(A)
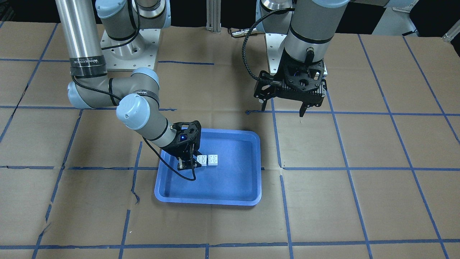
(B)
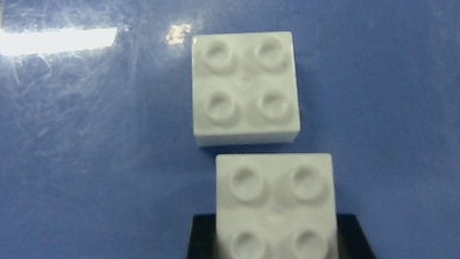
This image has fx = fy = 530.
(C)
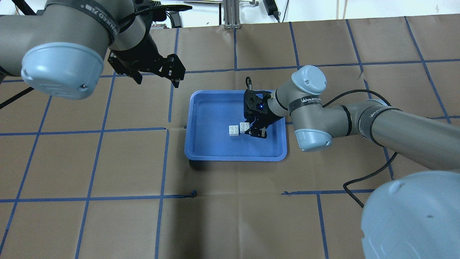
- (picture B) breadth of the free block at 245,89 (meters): 0.031
